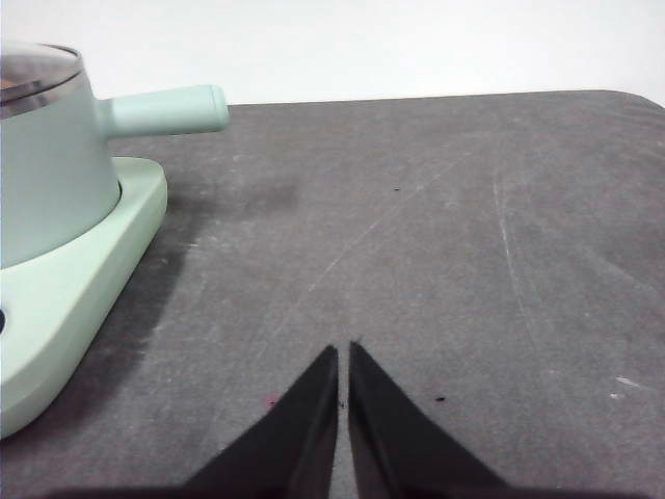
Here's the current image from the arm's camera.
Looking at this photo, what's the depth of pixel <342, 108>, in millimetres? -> 662 millimetres.
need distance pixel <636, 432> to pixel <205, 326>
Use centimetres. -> 24.6 centimetres.
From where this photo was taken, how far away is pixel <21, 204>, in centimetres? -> 25.8 centimetres.
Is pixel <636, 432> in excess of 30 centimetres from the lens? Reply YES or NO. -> NO.
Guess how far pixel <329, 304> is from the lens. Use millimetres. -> 316 millimetres.
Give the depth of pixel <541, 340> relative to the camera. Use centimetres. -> 28.3 centimetres.
